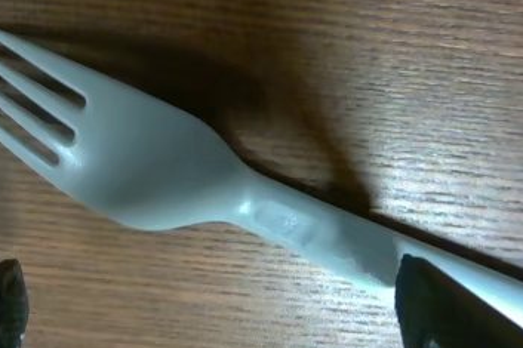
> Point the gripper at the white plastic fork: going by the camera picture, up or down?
Up.
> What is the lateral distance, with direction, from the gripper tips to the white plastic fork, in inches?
0.4 in left.
